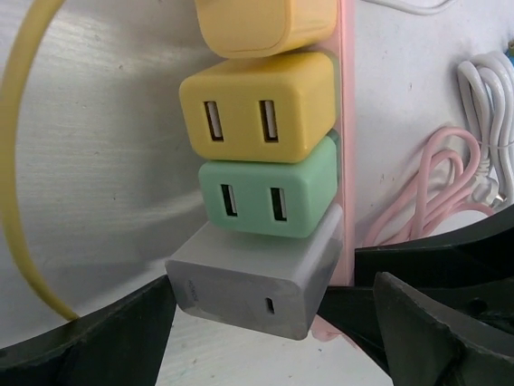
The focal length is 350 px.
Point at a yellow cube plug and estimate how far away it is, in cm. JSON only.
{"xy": [250, 109], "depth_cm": 9.7}
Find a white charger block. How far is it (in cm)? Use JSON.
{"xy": [260, 283], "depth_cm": 11.7}
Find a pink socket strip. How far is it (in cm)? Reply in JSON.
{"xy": [340, 44], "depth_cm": 11.8}
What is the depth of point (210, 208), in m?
0.118
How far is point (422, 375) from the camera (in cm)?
9.7
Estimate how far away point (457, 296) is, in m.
0.154
